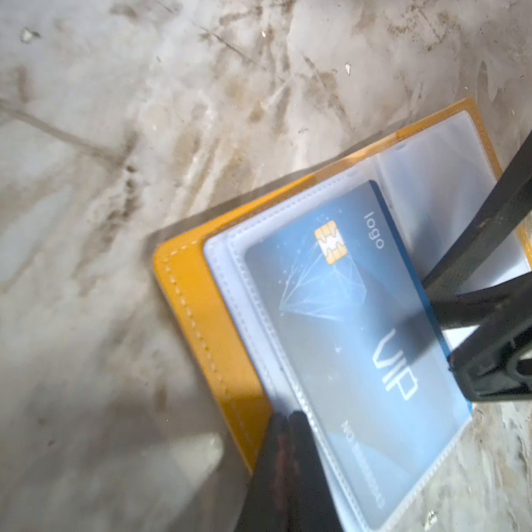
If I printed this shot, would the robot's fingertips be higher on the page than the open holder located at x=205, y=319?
no
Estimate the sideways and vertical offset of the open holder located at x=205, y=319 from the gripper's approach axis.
0.8 inches to the left / 1.2 inches up
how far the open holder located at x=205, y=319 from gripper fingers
1.5 inches
